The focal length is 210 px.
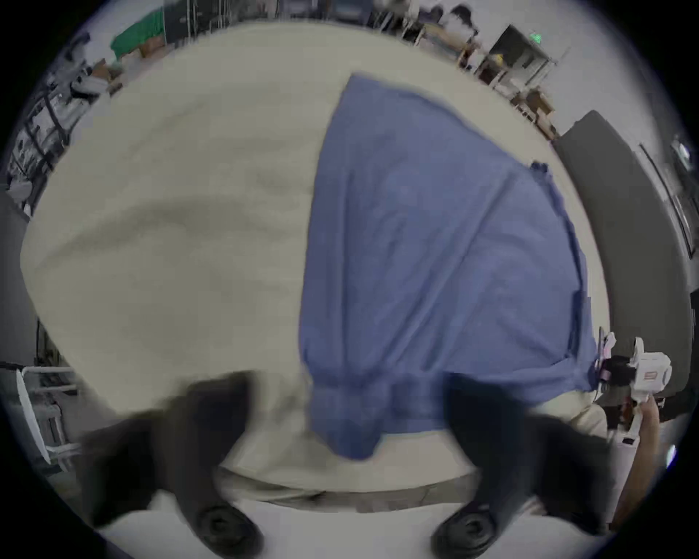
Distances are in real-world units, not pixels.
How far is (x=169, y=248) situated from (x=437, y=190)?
0.272m

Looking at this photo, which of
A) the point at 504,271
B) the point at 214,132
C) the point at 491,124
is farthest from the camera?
the point at 491,124

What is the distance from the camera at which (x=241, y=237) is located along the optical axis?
0.144 meters

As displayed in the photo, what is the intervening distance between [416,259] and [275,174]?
0.484ft

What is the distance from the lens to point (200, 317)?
0.127 meters

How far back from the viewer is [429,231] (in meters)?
0.188

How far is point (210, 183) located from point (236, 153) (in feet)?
0.137

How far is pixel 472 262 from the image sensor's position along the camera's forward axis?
0.195 meters

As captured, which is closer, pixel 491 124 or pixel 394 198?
pixel 394 198

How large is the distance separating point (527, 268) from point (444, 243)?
0.168m

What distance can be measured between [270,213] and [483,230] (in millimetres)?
233

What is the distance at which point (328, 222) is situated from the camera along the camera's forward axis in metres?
0.166

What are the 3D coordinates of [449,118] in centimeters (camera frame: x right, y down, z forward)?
(18.5, -30.0, 27.7)

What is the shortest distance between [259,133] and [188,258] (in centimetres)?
14.6

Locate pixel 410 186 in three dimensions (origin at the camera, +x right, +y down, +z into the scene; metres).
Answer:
(0.064, -0.098, 0.196)

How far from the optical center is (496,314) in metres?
0.193

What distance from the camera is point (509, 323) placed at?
0.639 feet

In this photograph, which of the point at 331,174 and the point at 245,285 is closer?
the point at 245,285

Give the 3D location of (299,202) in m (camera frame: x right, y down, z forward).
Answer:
(-0.042, -0.065, 0.162)

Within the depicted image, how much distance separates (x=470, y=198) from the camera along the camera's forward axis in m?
0.221

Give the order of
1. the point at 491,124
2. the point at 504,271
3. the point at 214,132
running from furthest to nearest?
the point at 491,124
the point at 504,271
the point at 214,132

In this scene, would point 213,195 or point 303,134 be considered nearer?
point 213,195

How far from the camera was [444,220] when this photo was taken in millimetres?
197
